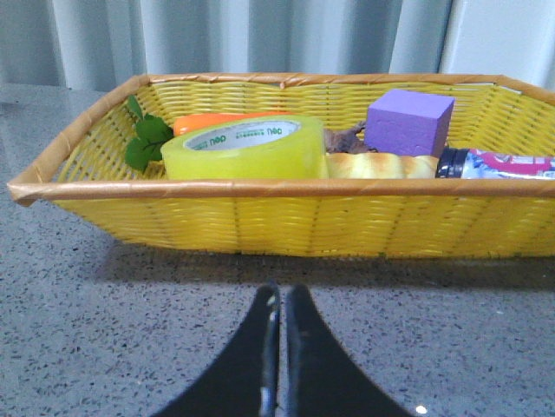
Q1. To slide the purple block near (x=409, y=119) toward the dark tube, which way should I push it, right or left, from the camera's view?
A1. right

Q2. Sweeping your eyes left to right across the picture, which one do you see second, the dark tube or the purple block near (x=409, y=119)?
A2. the dark tube

